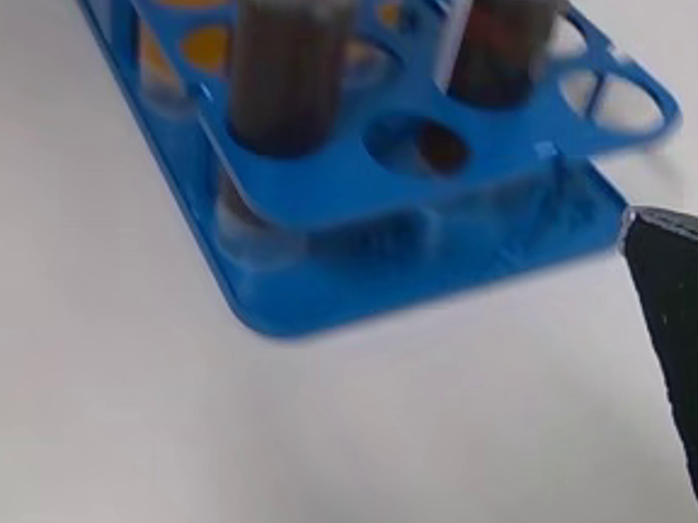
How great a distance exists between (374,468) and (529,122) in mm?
102

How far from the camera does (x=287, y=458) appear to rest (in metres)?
0.228

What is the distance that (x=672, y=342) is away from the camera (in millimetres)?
97

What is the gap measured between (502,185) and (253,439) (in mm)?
104

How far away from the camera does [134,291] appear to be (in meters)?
0.255

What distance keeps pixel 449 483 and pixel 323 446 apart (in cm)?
3.0

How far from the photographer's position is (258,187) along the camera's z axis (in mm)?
232

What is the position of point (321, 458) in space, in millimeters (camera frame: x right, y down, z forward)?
(-7, 46, 230)

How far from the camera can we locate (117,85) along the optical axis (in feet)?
1.028

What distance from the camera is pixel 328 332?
0.843 ft

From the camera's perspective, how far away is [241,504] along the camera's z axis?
21.8 centimetres

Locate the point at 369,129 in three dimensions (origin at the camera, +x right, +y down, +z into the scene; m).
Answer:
(0.005, -0.035, 0.253)

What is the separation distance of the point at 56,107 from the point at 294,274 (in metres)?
0.105

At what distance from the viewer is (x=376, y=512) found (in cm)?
22.2

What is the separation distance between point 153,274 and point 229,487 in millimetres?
68

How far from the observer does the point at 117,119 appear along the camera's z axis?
30.3cm

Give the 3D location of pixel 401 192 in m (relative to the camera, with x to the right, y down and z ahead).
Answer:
(0.012, -0.017, 0.240)

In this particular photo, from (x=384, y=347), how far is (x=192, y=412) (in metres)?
0.055
